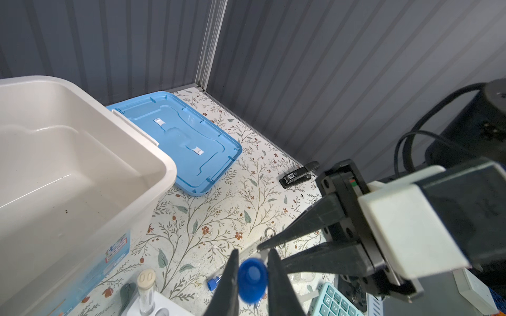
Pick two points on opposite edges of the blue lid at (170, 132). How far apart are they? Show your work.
True span ≈ 33.7 cm
Edge pixels: (130, 98), (222, 176)
Apparent span = √((222 - 130)² + (176 - 98)²) = 121 px
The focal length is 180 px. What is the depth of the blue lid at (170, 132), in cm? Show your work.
Depth = focal length × true span / apparent span = 180 × 33.7 / 121 = 50.1 cm
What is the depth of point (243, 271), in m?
0.082
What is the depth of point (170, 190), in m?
0.400
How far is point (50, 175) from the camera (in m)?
0.304
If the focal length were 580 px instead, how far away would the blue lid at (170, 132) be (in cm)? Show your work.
Depth = focal length × true span / apparent span = 580 × 33.7 / 121 = 161.5 cm
